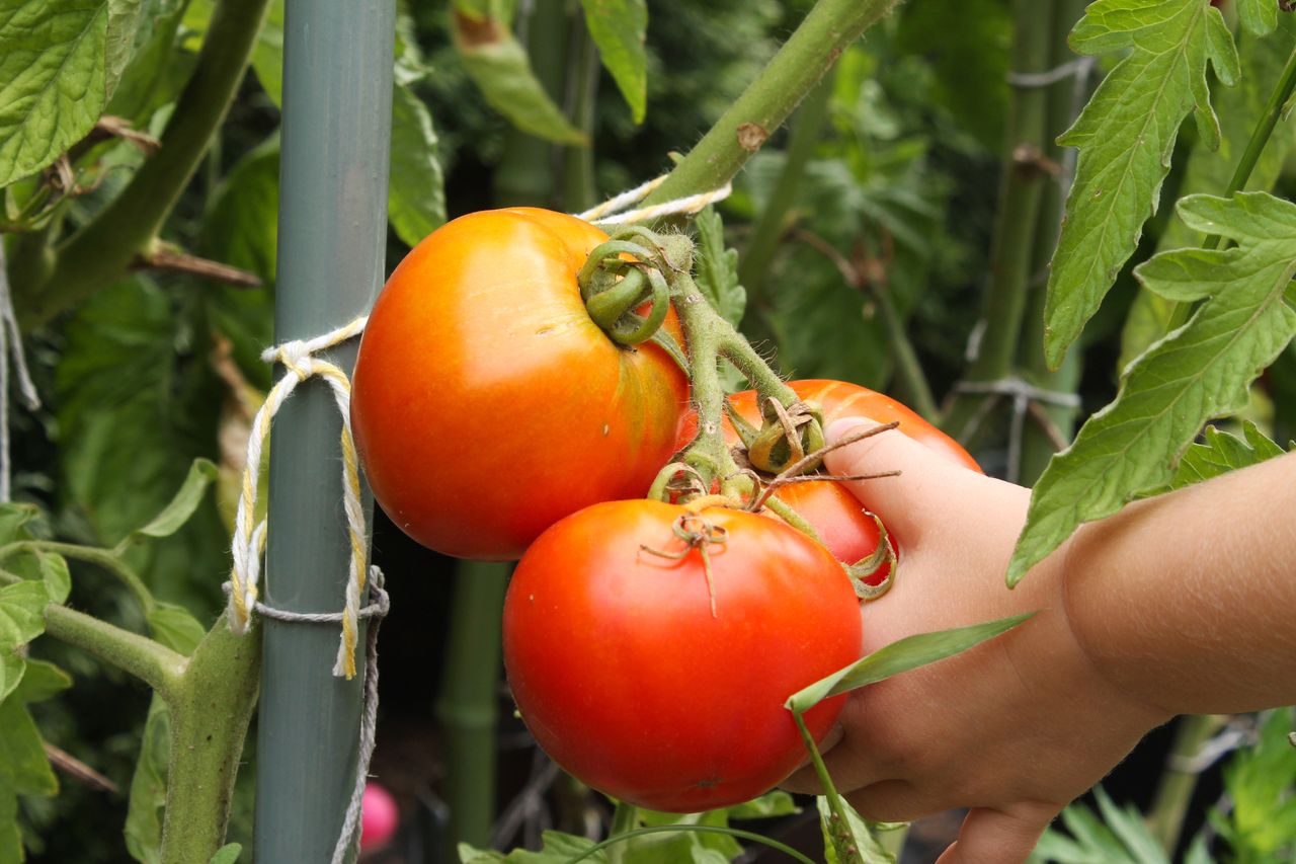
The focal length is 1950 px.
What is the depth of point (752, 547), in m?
0.42
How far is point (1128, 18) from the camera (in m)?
0.44
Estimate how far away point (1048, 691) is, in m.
0.46
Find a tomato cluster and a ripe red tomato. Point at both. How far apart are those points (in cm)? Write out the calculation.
Tomato cluster: pixel (601, 555), depth ≈ 42.2 cm
Ripe red tomato: pixel (670, 650), depth ≈ 41.7 cm
Offset across the image ≈ 2.5 cm
Depth offset = 42.2 − 41.7 = 0.5 cm
Total distance = √(offset across the image² + depth offset²) = √(2.5² + 0.5²) = 2.5 cm
